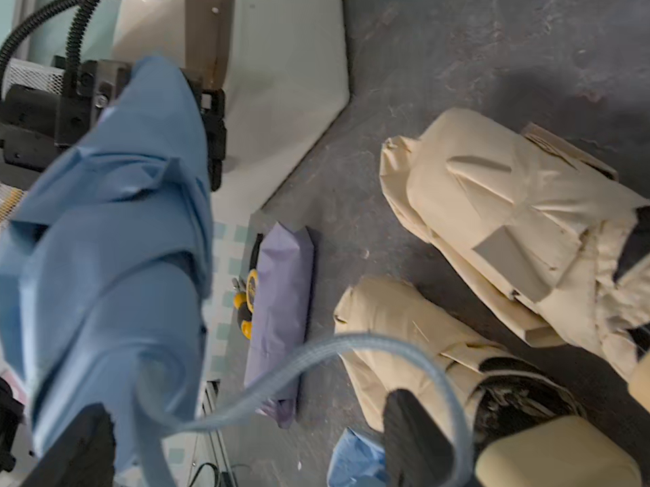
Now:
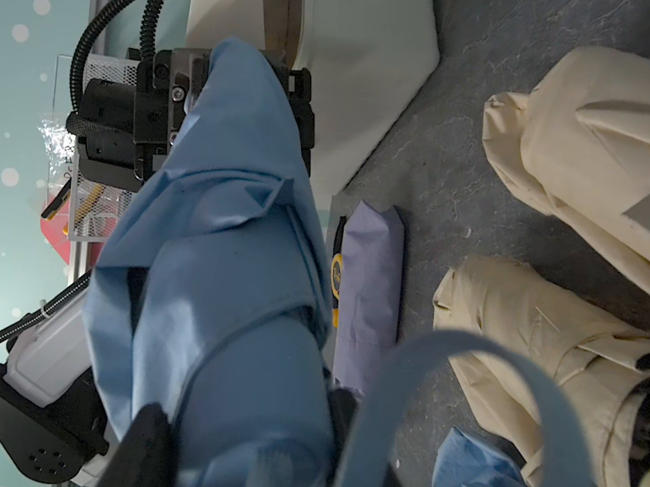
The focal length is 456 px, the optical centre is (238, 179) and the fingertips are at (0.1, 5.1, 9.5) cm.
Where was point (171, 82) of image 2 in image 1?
[96, 90]
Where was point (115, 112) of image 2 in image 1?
[36, 117]
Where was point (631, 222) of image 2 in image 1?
[477, 255]
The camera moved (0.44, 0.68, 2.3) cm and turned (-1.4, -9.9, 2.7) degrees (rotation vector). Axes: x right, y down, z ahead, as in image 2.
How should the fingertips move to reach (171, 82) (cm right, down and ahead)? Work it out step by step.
Same point in image 1: (96, 90)
Lens distortion: small, but non-square pixels can throw off triangulation
Depth by eye ≈ 25.1 cm
Right of the camera ≈ -3.7 cm
Down from the camera ≈ -5.0 cm
Offset = (right, down, depth) - fingertips = (-3.7, -5.0, 25.1) - (0.1, 5.1, 9.5) = (-3.8, -10.1, 15.6) cm
If I closed now, would that point be between the fingertips? no
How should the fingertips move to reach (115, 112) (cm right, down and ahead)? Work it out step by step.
Same point in image 1: (36, 117)
Lens distortion: small
Without the rotation = (36, 117) rotated by (1.4, 9.9, -2.7) degrees = (121, 117)
Parallax in x = 121 - 115 = 6 px, too small to triangulate
Depth by eye ≈ 31.9 cm
Right of the camera ≈ -8.7 cm
Down from the camera ≈ -4.4 cm
Offset = (right, down, depth) - fingertips = (-8.7, -4.4, 31.9) - (0.1, 5.1, 9.5) = (-8.8, -9.5, 22.4) cm
If I closed now, would that point be between the fingertips? no
